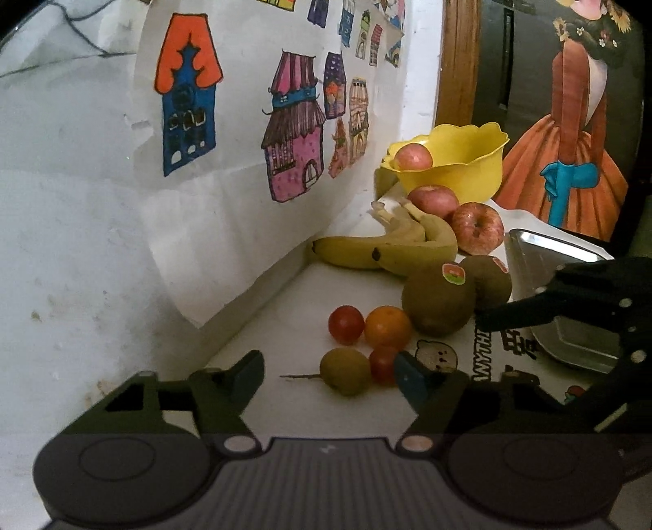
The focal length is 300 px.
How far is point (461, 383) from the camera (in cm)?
9.1
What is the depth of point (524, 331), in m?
0.22
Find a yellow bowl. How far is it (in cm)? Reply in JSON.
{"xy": [451, 170], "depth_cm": 34.9}
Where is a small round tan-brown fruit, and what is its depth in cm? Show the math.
Pixel: (345, 369)
Edge pixels: (324, 355), (368, 385)
Size in pixels = sqrt((368 - 324)^2 + (385 - 355)^2) = 53 px
Physical size ≈ 3.0 cm
Distance from the camera = focal length * physical size / size in pixels = 300 * 3.0 / 53 = 17.0 cm
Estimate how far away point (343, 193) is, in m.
0.31
